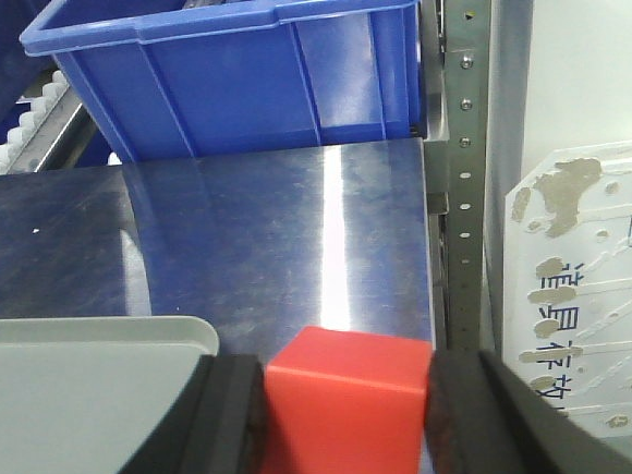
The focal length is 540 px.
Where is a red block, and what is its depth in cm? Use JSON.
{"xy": [345, 391], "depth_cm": 10.4}
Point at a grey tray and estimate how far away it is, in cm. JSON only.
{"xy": [86, 386], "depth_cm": 33.4}
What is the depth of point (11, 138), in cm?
70.2
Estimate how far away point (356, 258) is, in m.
0.39
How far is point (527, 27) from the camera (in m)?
0.64
